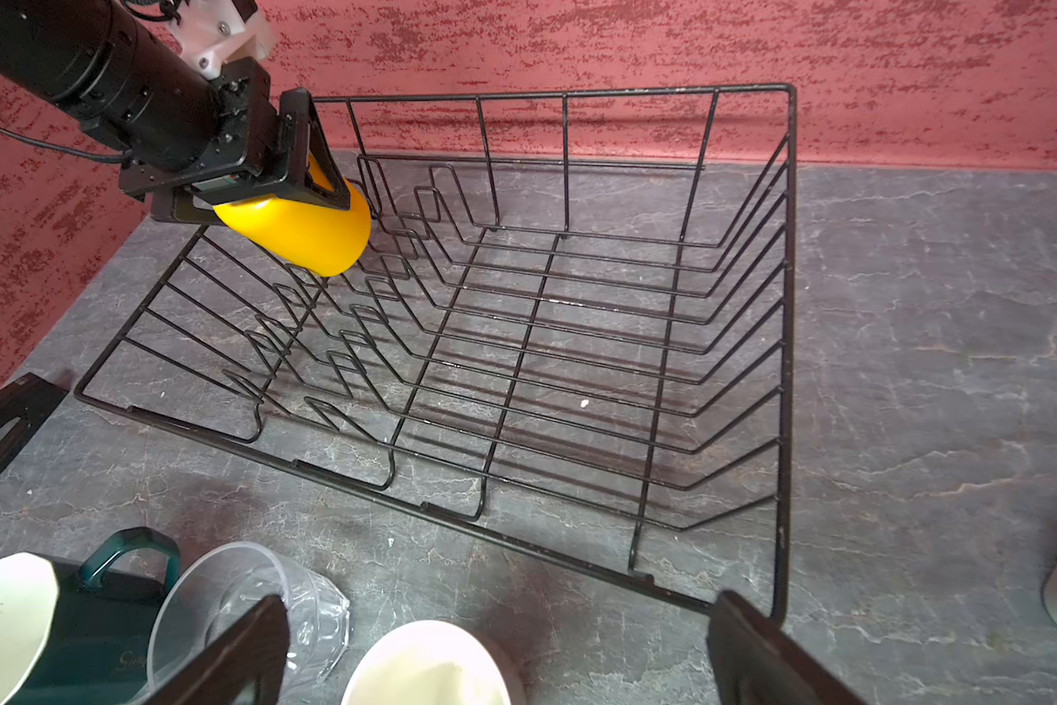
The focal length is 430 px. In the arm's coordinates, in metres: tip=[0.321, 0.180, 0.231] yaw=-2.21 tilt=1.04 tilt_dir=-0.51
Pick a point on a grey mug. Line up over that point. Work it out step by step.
Grey mug: at (423, 693)
Spot straight below the gripper: (567, 654)
Offset right in the image ≈ -0.087 m
Offset up in the image ≈ -0.020 m
Image right, in the arm's axes = (cos(yaw), sin(yaw)) = (cos(-2.21), sin(-2.21)) = (-0.597, -0.803)
Image up, in the arm's axes = (-sin(yaw), cos(yaw)) = (0.803, -0.597)
Move = offset right · image right + offset up · image up = -0.087 · (-0.597, -0.803) + (-0.020) · (0.803, -0.597) = (0.036, 0.082) m
New position = tip + move = (0.321, 0.180) + (0.036, 0.082) = (0.357, 0.262) m
Length of the move = √(0.036² + 0.082²) = 0.090 m
Lined up before moving (within 0.02 m)? 0.090 ≥ 0.02, so no
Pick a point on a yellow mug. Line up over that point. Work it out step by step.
Yellow mug: at (299, 229)
Spot straight below the gripper: (567, 654)
Offset right in the image ≈ -0.171 m
Offset up in the image ≈ 0.255 m
Image right, in the arm's axes = (cos(yaw), sin(yaw)) = (cos(-2.21), sin(-2.21)) = (-0.597, -0.803)
Image up, in the arm's axes = (-sin(yaw), cos(yaw)) = (0.803, -0.597)
Move = offset right · image right + offset up · image up = -0.171 · (-0.597, -0.803) + 0.255 · (0.803, -0.597) = (0.307, -0.015) m
New position = tip + move = (0.321, 0.180) + (0.307, -0.015) = (0.628, 0.165) m
Length of the move = √(0.307² + (-0.015)²) = 0.307 m
Lined up before moving (within 0.02 m)? 0.307 ≥ 0.02, so no
